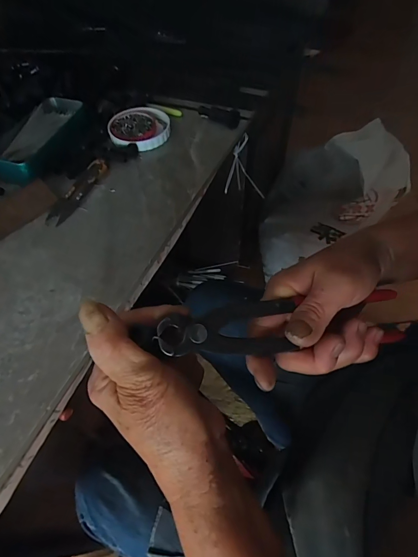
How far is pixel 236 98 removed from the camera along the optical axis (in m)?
0.721

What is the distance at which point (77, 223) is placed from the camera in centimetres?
42.1

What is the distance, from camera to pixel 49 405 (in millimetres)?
299

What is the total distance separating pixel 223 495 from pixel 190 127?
498 millimetres

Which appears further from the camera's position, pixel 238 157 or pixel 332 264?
pixel 238 157

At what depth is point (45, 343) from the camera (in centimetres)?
33.1

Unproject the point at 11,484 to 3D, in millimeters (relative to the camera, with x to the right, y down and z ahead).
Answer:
(-156, 162, 276)

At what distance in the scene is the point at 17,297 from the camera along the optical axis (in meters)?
0.362

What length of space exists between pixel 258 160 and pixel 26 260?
828 millimetres

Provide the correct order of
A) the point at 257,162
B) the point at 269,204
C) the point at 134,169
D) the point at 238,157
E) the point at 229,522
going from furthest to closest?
1. the point at 269,204
2. the point at 257,162
3. the point at 238,157
4. the point at 134,169
5. the point at 229,522

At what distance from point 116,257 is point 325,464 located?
30.5cm

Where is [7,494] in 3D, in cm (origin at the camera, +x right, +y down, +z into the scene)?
(-15.8, 16.9, 27.4)

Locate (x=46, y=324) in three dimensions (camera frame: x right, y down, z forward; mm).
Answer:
(-159, 45, 343)

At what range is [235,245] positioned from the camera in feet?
3.667

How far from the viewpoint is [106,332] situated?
20.0cm

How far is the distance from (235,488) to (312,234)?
2.959ft

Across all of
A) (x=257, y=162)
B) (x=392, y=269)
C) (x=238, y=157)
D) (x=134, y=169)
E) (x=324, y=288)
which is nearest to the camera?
(x=324, y=288)

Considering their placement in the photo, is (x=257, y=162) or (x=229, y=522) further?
(x=257, y=162)

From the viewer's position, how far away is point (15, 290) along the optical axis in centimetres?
36.6

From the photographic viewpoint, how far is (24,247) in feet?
1.311

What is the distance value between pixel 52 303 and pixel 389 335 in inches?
12.33

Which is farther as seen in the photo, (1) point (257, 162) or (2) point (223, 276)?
(2) point (223, 276)

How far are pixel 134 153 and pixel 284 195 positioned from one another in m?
0.765
